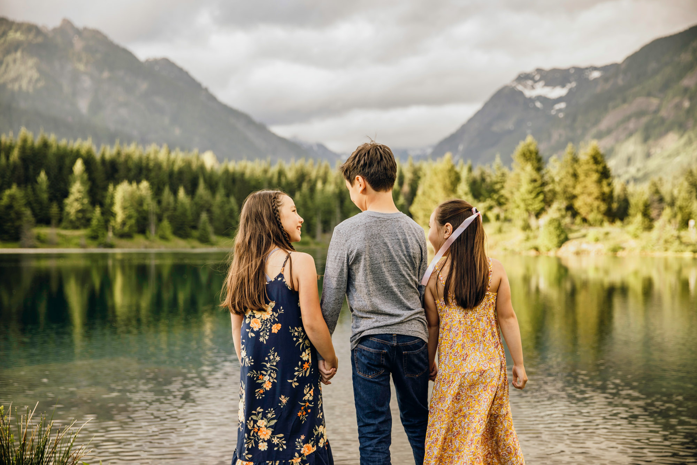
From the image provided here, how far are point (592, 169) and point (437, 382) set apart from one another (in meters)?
53.2

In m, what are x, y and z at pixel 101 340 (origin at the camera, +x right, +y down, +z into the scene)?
(-5.88, 2.57, 13.01)

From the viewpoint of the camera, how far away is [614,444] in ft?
21.4

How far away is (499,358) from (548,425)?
426cm

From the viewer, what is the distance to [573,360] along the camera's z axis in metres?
11.1

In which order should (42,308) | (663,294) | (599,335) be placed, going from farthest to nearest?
(663,294) > (42,308) > (599,335)

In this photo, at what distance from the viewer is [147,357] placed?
37.1 ft

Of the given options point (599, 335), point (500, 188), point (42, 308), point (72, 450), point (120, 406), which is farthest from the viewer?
point (500, 188)

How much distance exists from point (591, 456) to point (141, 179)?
7617cm

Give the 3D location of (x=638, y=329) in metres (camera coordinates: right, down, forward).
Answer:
(7.66, 2.55, 14.44)

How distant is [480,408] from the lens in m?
3.49

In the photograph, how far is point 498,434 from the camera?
3.60 metres

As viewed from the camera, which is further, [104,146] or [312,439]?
[104,146]

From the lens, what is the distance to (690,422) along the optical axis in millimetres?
7348

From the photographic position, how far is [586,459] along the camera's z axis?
19.9 ft

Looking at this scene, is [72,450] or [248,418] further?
[72,450]

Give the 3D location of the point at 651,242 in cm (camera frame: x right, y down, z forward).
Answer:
(2524, 84, 4541)

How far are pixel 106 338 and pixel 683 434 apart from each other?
466 inches

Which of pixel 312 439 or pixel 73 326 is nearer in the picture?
pixel 312 439

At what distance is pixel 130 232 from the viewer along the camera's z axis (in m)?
65.6

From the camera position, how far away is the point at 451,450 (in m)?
3.52

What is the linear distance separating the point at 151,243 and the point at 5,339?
5556cm

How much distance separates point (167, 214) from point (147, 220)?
2.56 meters
